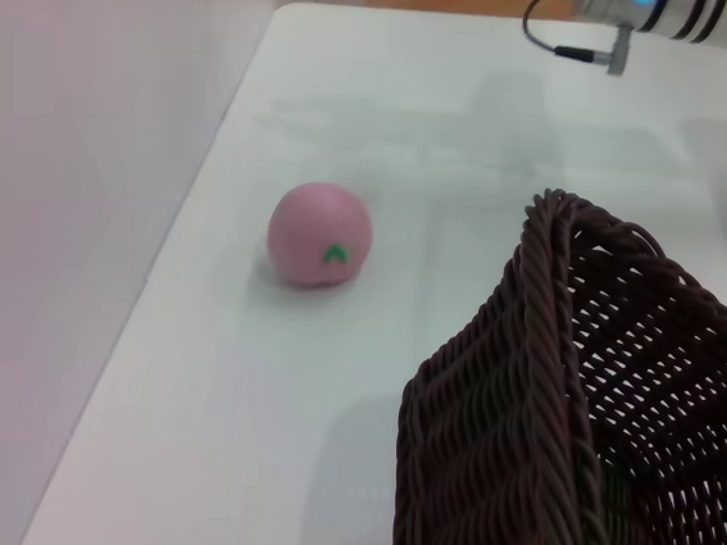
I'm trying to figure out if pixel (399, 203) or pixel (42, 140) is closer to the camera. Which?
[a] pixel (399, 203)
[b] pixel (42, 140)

[b] pixel (42, 140)

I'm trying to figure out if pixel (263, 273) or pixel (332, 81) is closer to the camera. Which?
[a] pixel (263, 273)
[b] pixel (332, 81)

[a] pixel (263, 273)

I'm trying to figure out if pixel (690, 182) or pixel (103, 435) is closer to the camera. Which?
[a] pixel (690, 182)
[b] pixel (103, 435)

[b] pixel (103, 435)

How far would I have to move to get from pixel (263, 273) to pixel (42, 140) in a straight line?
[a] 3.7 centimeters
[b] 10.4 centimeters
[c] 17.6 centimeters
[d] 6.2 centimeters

[c] 17.6 centimeters

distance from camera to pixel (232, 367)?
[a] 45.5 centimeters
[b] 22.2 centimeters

[a] 45.5 centimeters

